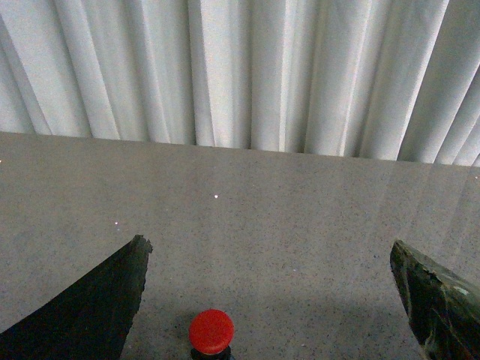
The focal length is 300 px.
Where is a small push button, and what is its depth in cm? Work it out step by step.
Location: (211, 331)
Endpoints: (188, 334), (233, 334)
Span in the image = 233 - 188 = 45 px
Real span: about 3.7 cm
Depth = focal length * real span / span in the image = 300 * 3.7 / 45 = 24.7 cm
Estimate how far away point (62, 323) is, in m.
0.06
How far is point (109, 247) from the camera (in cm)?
43.7
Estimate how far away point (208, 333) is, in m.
0.25
